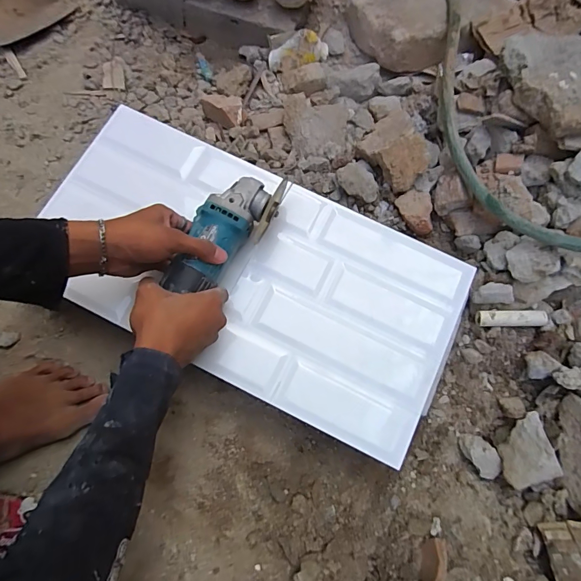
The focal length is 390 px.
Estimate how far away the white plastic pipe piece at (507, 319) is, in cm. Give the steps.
Opposite edges: (475, 318), (548, 318)
Real span ~ 10.6 cm
Span in pixels = 548 - 475 = 73 px
Depth = focal length * real span / span in pixels = 390 * 10.6 / 73 = 56.6 cm
